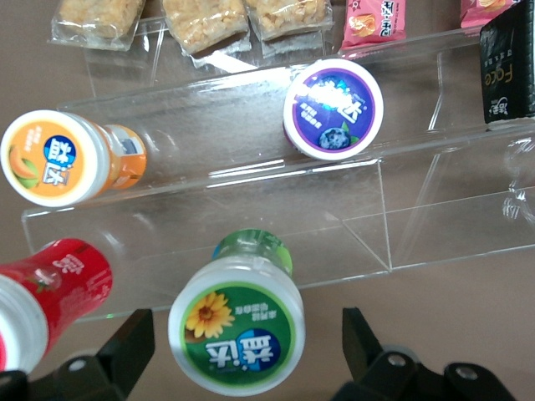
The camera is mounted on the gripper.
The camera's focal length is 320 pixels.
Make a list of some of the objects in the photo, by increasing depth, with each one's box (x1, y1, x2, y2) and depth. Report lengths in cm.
1. red bottle: [0, 239, 113, 373], 14.8 cm
2. black snack box: [480, 0, 535, 124], 21.2 cm
3. pink snack packet: [341, 0, 406, 49], 26.9 cm
4. clear wrapped rice cracker: [50, 0, 145, 51], 27.7 cm
5. clear wrapped rice cracker: [246, 0, 334, 41], 27.8 cm
6. clear wrapped rice cracker: [161, 0, 248, 55], 28.3 cm
7. clear plastic display rack: [23, 30, 535, 318], 34.7 cm

